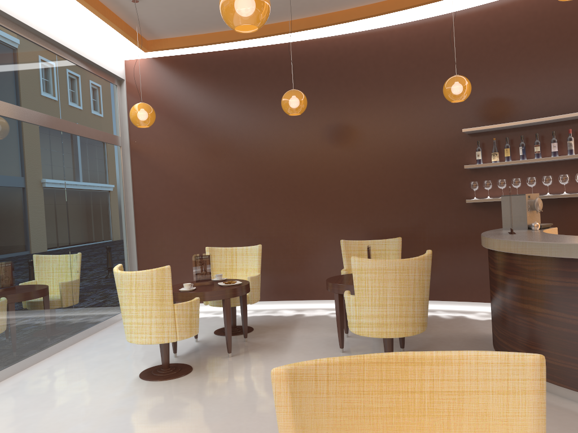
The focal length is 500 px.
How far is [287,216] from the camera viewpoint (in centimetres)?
721

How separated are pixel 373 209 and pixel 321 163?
3.23 feet

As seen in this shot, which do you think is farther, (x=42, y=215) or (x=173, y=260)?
(x=173, y=260)

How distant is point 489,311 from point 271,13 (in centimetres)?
472

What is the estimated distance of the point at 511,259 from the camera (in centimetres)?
387

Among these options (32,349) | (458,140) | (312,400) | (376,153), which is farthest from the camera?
(376,153)

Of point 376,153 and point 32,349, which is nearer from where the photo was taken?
point 32,349

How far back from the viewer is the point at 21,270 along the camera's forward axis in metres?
5.01

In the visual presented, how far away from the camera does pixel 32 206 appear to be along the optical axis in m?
5.24

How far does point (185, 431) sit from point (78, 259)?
345 cm

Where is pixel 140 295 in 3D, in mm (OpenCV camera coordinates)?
(-1255, 669, 4224)

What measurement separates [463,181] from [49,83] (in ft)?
16.7

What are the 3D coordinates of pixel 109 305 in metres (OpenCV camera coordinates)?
(-2.43, 1.21, 6.77)

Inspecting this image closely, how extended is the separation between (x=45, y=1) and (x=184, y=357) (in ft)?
13.7

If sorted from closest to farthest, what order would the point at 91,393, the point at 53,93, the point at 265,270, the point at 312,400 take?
1. the point at 312,400
2. the point at 91,393
3. the point at 53,93
4. the point at 265,270

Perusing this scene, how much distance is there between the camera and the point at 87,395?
13.5 ft

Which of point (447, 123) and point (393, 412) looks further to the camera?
point (447, 123)

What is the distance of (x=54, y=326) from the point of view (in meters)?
5.50

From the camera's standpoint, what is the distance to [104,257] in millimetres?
6726

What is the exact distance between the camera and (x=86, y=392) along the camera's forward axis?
13.7 feet

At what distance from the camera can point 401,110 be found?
264 inches

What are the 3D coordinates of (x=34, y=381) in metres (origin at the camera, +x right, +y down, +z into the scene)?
(-2.32, 1.51, 4.55)

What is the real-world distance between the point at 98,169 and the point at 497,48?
5312 millimetres
